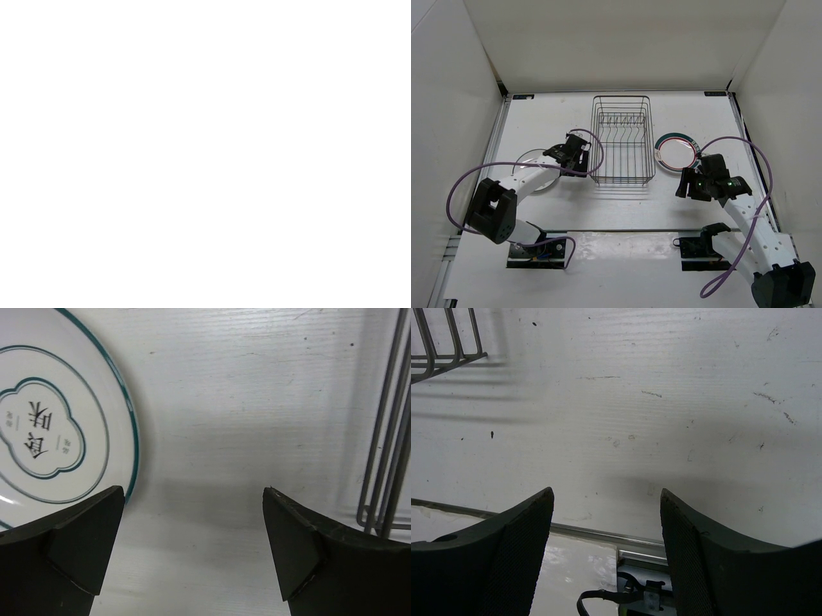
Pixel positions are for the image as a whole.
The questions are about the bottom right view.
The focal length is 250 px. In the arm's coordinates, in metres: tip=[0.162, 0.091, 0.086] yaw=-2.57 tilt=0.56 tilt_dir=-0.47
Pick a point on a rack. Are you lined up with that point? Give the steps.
Rack: pixel (443, 353)
Spot straight below the gripper: (636, 450)
Offset right in the image ≈ -0.190 m
Offset up in the image ≈ 0.077 m
Image right, in the arm's axes = (cos(yaw), sin(yaw)) = (cos(-2.57), sin(-2.57)) = (-0.841, -0.541)
Image up, in the arm's axes = (-sin(yaw), cos(yaw)) = (0.541, -0.841)
Move = offset right × image right + offset up × image up = -0.190 × (-0.841, -0.541) + 0.077 × (0.541, -0.841) = (0.201, 0.038) m
Target = tip + move = (0.162, 0.091) + (0.201, 0.038) = (0.363, 0.129) m
Distance to move = √(0.201² + 0.038²) = 0.205 m
Lined up (within 0.02 m)? 0.205 ≥ 0.02, so no
